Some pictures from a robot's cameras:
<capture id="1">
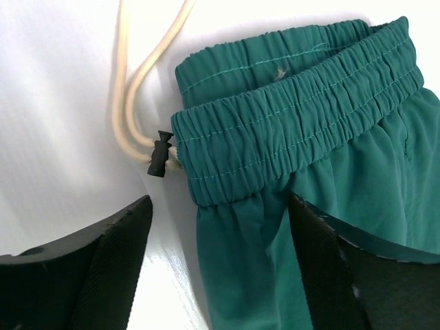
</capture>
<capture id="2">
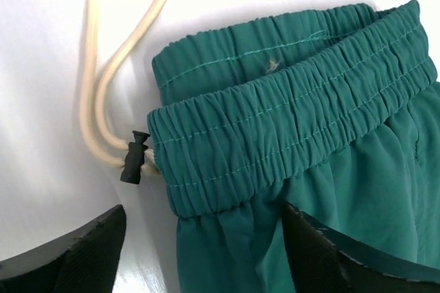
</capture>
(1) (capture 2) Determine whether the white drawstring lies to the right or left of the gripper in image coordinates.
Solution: left
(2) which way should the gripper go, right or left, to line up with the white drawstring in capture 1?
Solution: left
